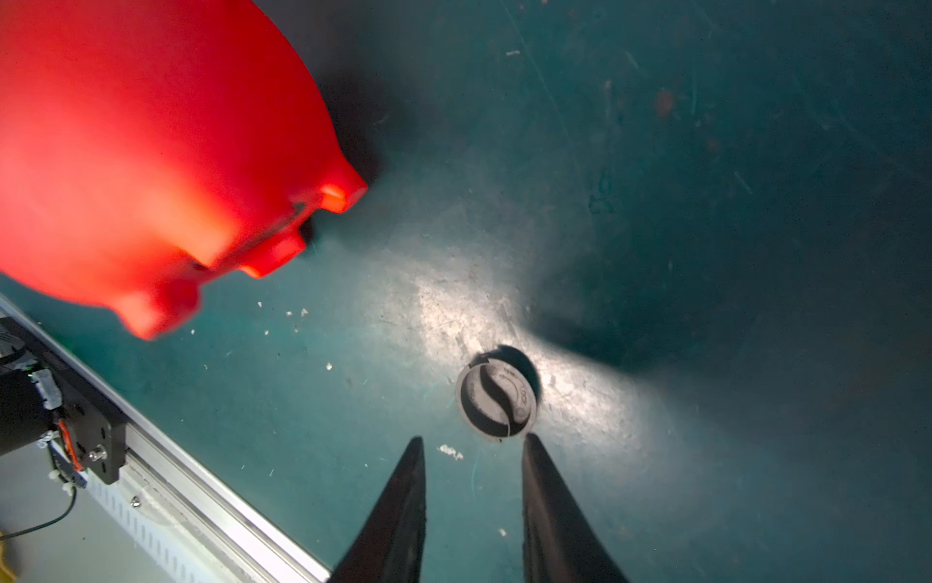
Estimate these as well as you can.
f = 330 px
Q1. Am I, at my fingertips, closer than 2cm to the small dark round plug near (x=496, y=399)? Answer yes or no.
A1. No

